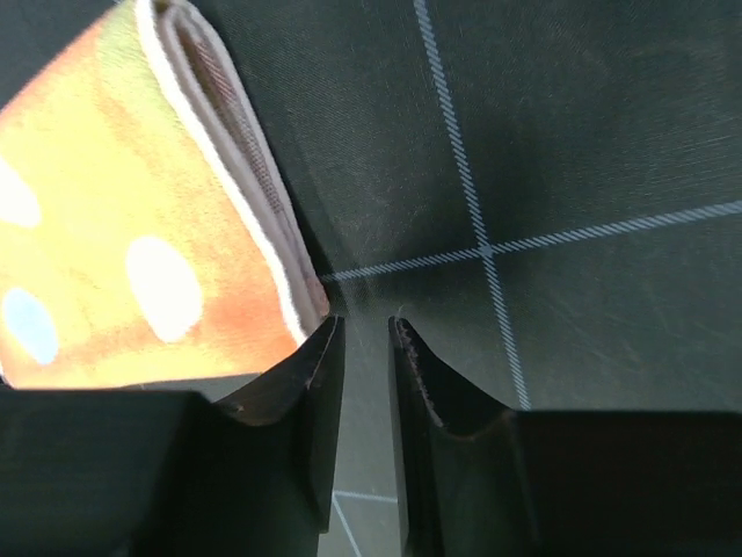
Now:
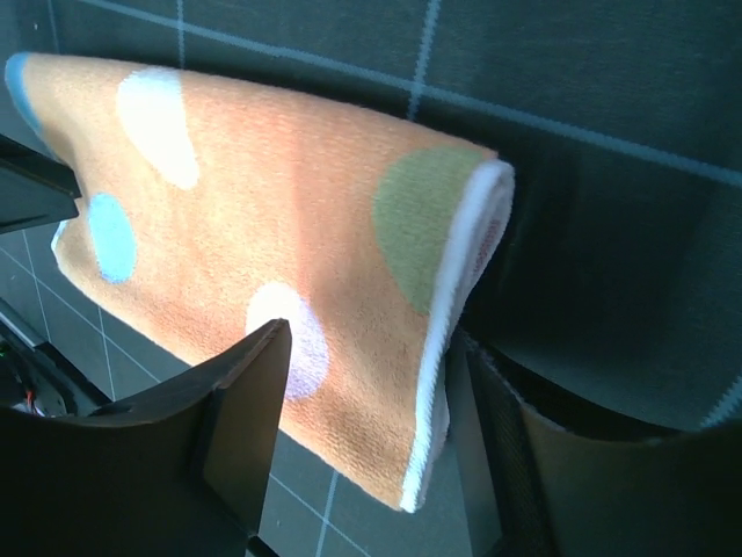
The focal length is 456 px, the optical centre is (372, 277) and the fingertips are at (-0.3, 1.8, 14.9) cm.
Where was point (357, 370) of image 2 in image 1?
[211, 256]
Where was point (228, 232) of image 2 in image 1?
[81, 230]
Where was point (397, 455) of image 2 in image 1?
[268, 301]
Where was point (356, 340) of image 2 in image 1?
[193, 224]
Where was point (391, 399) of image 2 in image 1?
[245, 252]
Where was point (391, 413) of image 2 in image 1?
[249, 267]
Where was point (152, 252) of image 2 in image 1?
[60, 307]
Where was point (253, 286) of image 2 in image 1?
[122, 262]
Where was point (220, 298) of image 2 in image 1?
[113, 299]
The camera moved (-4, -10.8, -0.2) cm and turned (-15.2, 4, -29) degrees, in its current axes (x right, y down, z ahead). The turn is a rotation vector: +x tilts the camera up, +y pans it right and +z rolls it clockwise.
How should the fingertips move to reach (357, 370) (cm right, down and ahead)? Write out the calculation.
Same point in image 1: (211, 256)
Lens distortion: small
Corrected for the turn = (211, 256) rotated by (15.2, -4, 29) degrees = (228, 39)
Shift in y = 39 − 370 = -331 px
Pixels from centre = 39 − 277 = -238 px
Depth = (focal length × move down − pixels from centre × move ahead) ÷ shift = (456 × (-10.8) − (-238) × (-0.2)) ÷ (-331) = (-4924.8 − 47.6) ÷ (-331) = -4972.4 ÷ (-331) = 15.0 cm
Right of the camera = (x − centre x) × depth ÷ focal length = (357 − 372) × 15.0 ÷ 456 = -0.5 cm
Down from the camera = (y − centre y) × depth ÷ focal length = (370 − 277) × 15.0 ÷ 456 = 3.1 cm
Offset = (right, down, depth) − fingertips = (-0.5, 3.1, 15.0) − (-0.3, 1.8, 14.9) = (-0.2, 1.3, 0.1) cm
Between the fingers? yes
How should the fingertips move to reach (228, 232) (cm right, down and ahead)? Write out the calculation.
Same point in image 1: (81, 230)
Lens distortion: small
Corrected for the turn = (81, 230) rotated by (15.2, -4, 29) degrees = (101, -72)
Shift in y = -72 − 232 = -304 px
Pixels from centre = -72 − 277 = -349 px
Depth = (focal length × move down − pixels from centre × move ahead) ÷ shift = (456 × (-10.8) − (-349) × (-0.2)) ÷ (-304) = (-4924.8 − 69.8) ÷ (-304) = -4994.6 ÷ (-304) = 16.4 cm
Right of the camera = (x − centre x) × depth ÷ focal length = (228 − 372) × 16.4 ÷ 456 = -5.2 cm
Down from the camera = (y − centre y) × depth ÷ focal length = (232 − 277) × 16.4 ÷ 456 = -1.6 cm
Offset = (right, down, depth) − fingertips = (-5.2, -1.6, 16.4) − (-0.3, 1.8, 14.9) = (-4.9, -3.4, 1.5) cm
Between the fingers? no
